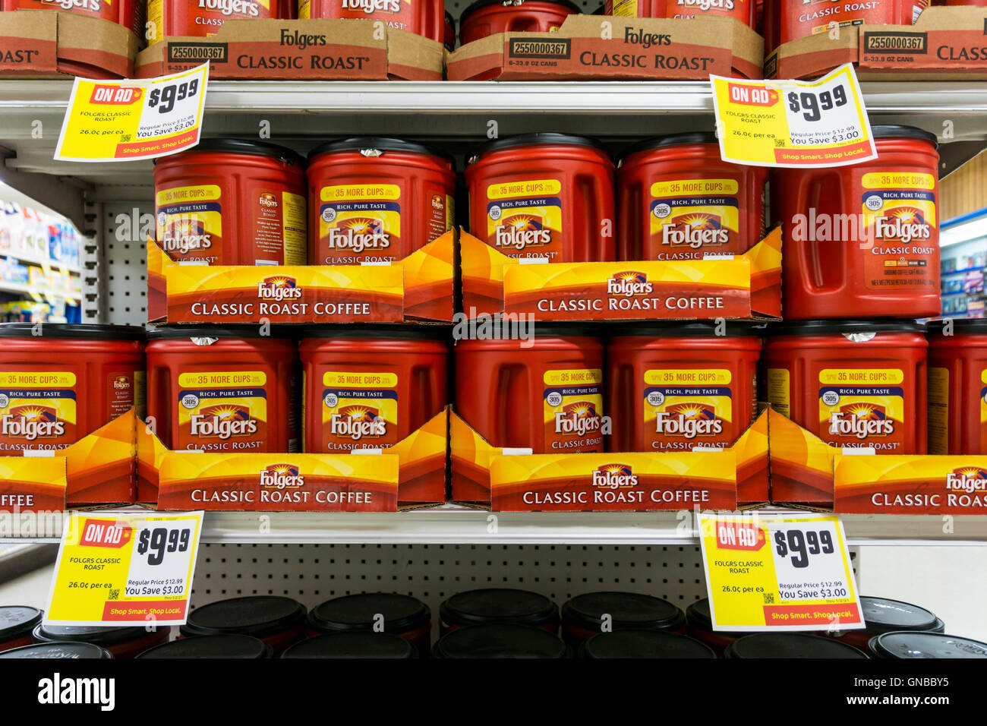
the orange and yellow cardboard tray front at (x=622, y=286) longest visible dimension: 31.6 centimetres
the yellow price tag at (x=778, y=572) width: 15.4 centimetres
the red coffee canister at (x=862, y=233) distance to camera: 79.9 centimetres
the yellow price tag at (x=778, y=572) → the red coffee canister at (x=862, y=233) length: 35.1 centimetres
